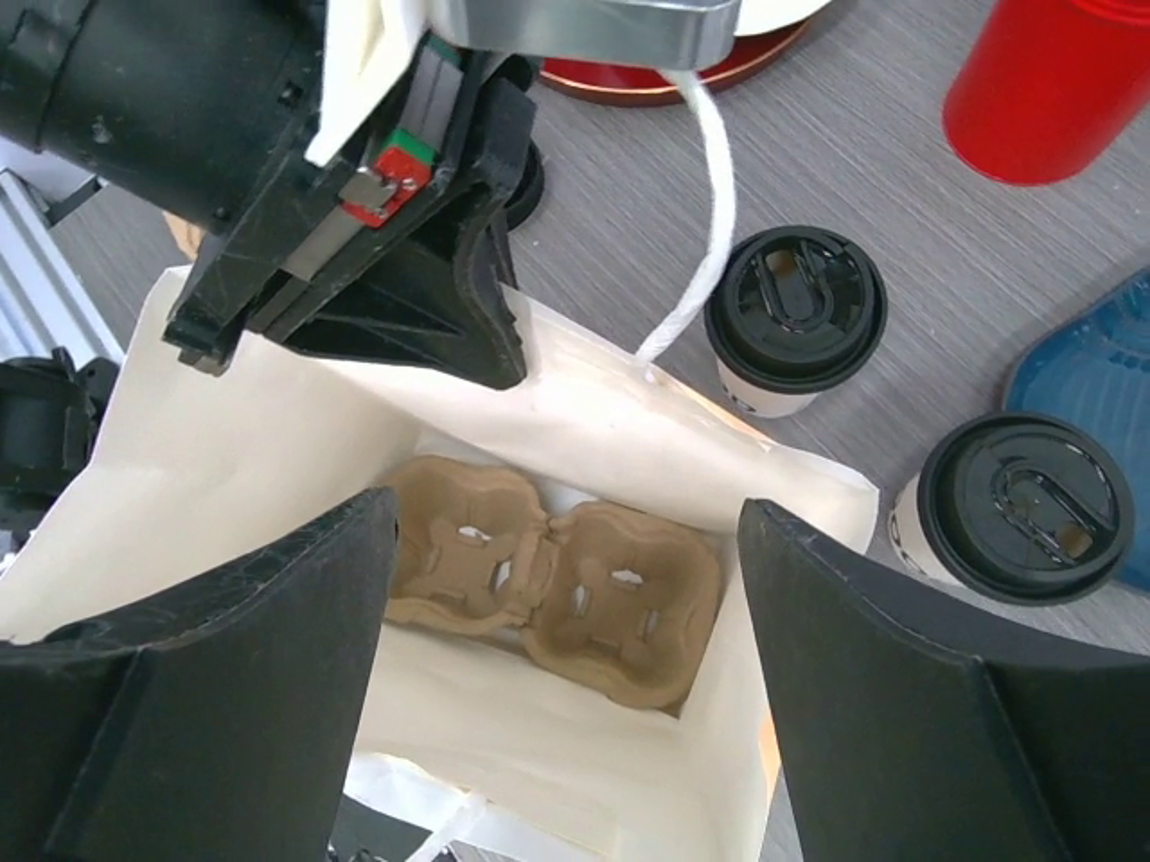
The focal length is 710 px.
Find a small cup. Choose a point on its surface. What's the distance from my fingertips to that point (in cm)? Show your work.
Where the fingertips would meet: pixel (564, 515), depth ≈ 14.9 cm
Small cup: pixel (1016, 512), depth ≈ 30.6 cm
Ahead = object depth - fingertip depth = 30.6 - 14.9 = 15.7 cm
Right of the fingertips ≈ 19.5 cm
Down from the fingertips ≈ 1.8 cm
Distance = sqrt(ahead^2 + right^2 + down^2) = sqrt(15.7^2 + 19.5^2 + 1.8^2) = 25.1 cm
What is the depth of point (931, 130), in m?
0.483
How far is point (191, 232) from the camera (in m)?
0.470
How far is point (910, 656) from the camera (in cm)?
7.5
